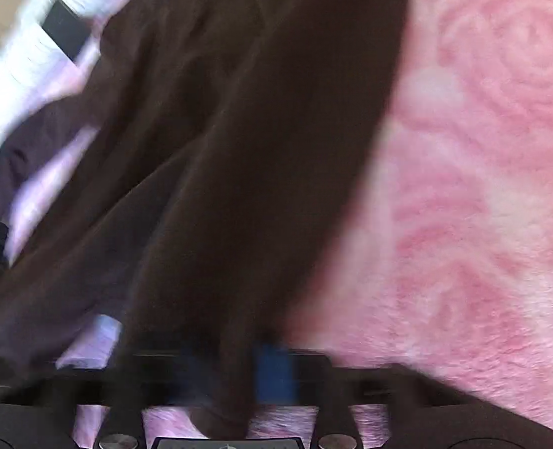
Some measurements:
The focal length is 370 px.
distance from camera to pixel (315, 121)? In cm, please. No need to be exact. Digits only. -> 14
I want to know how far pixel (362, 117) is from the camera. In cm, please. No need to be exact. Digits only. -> 14
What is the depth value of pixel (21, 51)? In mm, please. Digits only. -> 593
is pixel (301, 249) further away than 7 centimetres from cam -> Yep
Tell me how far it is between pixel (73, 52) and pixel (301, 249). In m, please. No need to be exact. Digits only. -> 0.60
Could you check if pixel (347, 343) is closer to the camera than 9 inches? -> Yep
